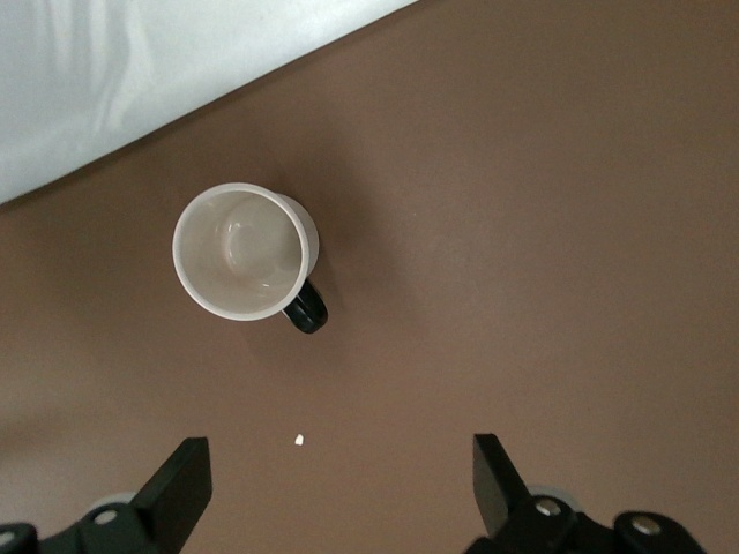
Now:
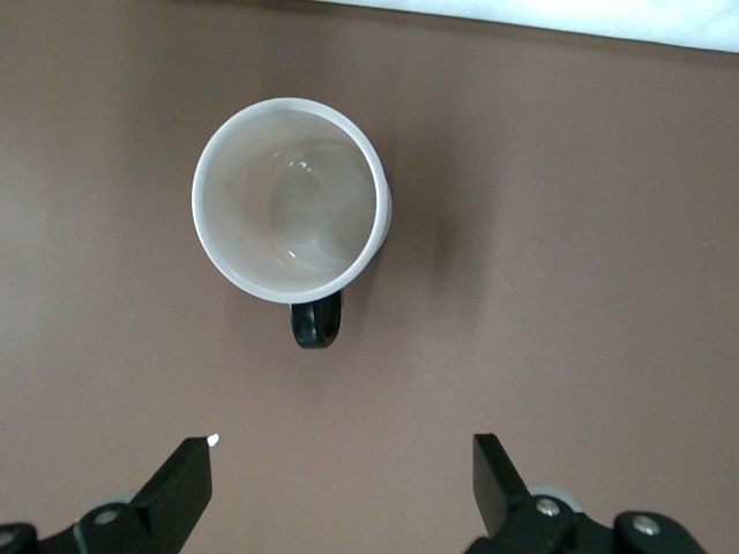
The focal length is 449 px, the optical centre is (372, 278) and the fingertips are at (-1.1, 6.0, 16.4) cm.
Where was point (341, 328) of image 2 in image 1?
[328, 309]
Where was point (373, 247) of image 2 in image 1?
[306, 242]
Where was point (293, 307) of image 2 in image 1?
[286, 311]
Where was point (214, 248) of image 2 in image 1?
[217, 308]
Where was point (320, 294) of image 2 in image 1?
[295, 292]
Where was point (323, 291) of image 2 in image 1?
[296, 288]
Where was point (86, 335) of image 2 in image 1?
[173, 428]
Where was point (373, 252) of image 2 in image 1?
[313, 247]
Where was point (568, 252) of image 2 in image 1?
[435, 167]
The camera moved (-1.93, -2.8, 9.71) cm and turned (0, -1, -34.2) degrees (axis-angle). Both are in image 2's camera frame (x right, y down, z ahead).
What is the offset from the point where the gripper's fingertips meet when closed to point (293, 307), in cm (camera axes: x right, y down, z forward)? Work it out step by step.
Match in image 1: (286, 311)
Lens distortion: small
Corrected for the turn = (286, 311) rotated by (0, 1, 34.2) degrees = (290, 259)
Parallax in y = 259 - 307 = -48 px
Pixels from centre = 259 - 278 = -19 px
Depth = (focal length × move down - pixels from centre × move ahead) / parallax = (449 × (-2.8) - (-19) × 9.71) / (-48) = (-1257.2 - (-184.49)) / (-48) = -1072.71 / (-48) = 22.3 cm
Right of the camera = (x - centre x) × depth / focal length = (293 - 372) × 22.3 / 449 = -3.9 cm
Down from the camera = (y - centre y) × depth / focal length = (307 - 278) × 22.3 / 449 = 1.4 cm
Offset = (right, down, depth) - fingertips = (-3.9, 1.4, 22.3) - (-1.1, 6.0, 16.4) = (-2.8, -4.6, 5.9) cm
Between the fingers? no
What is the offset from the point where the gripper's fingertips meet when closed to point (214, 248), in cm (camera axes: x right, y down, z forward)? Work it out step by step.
Match in image 1: (217, 308)
Lens distortion: small
Corrected for the turn = (217, 308) rotated by (0, 1, 34.2) degrees = (235, 218)
Parallax in y = 218 - 248 = -30 px
Pixels from centre = 218 - 278 = -60 px
Depth = (focal length × move down - pixels from centre × move ahead) / parallax = (449 × (-2.8) - (-60) × 9.71) / (-30) = (-1257.2 - (-582.6)) / (-30) = -674.6 / (-30) = 22.5 cm
Right of the camera = (x - centre x) × depth / focal length = (214 - 372) × 22.5 / 449 = -7.9 cm
Down from the camera = (y - centre y) × depth / focal length = (248 - 278) × 22.5 / 449 = -1.5 cm
Offset = (right, down, depth) - fingertips = (-7.9, -1.5, 22.5) - (-1.1, 6.0, 16.4) = (-6.8, -7.5, 6.1) cm
Between the fingers? no
